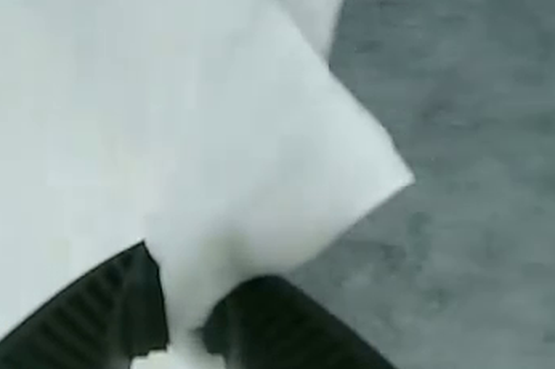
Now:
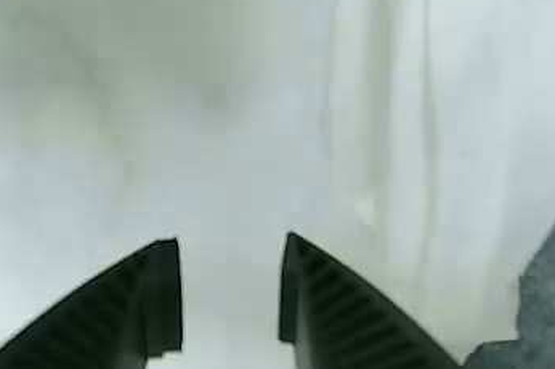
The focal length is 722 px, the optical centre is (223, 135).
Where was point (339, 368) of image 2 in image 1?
on the gripper
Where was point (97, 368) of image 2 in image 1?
on the gripper
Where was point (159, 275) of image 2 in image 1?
on the gripper
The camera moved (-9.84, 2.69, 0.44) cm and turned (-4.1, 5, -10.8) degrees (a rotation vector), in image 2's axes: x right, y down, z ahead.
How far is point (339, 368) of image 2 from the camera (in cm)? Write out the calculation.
In image 1: it moves with the camera, so can't triangulate
Estimated depth ≈ 9.7 cm
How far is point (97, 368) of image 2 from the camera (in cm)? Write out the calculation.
In image 1: it moves with the camera, so can't triangulate
Estimated depth ≈ 9.8 cm
